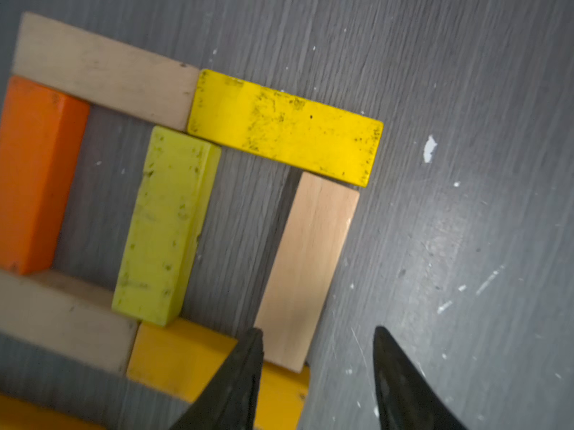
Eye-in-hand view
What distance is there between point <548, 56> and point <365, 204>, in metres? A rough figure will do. 0.11 metres.
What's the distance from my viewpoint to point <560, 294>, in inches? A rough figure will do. 4 inches.
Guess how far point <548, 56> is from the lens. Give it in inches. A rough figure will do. 4 inches.
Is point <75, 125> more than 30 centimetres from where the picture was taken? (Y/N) N.
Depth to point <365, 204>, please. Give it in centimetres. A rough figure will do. 12 centimetres.
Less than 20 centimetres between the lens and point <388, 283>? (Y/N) Y.
